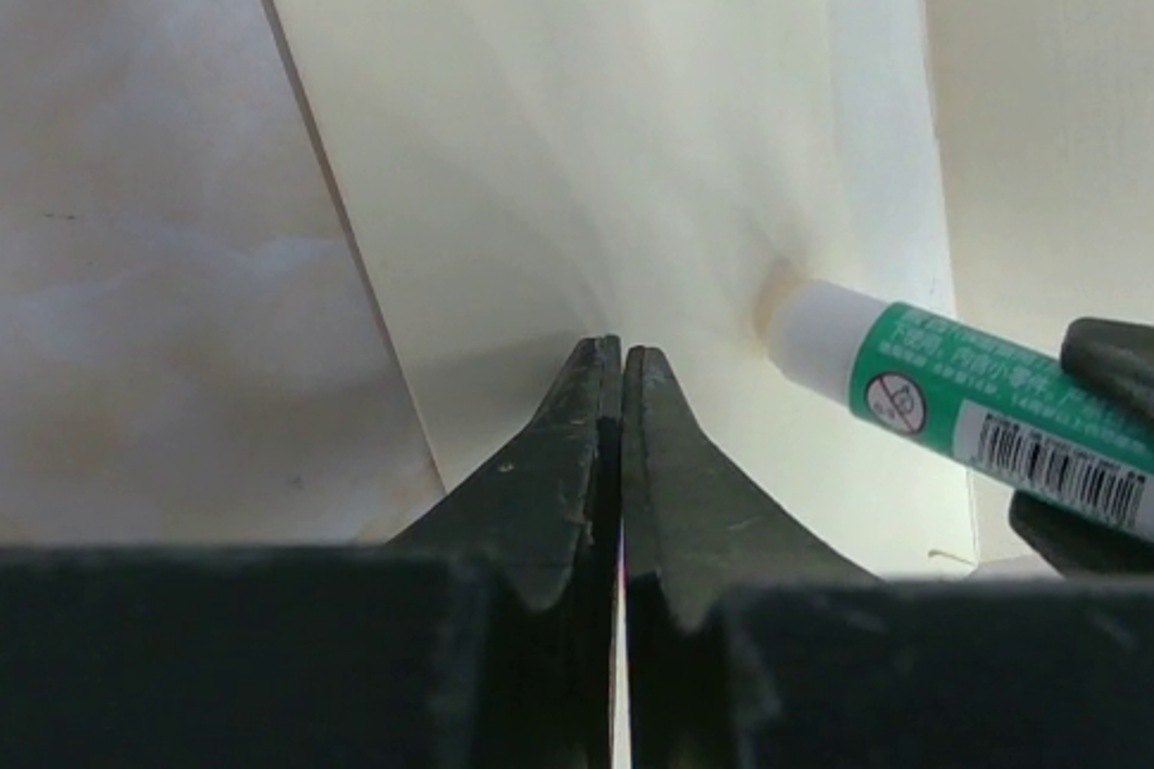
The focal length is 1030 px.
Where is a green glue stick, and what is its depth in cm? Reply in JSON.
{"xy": [967, 394], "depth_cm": 14.2}
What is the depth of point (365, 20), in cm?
12.3
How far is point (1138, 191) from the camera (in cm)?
24.2
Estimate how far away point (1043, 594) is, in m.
0.033
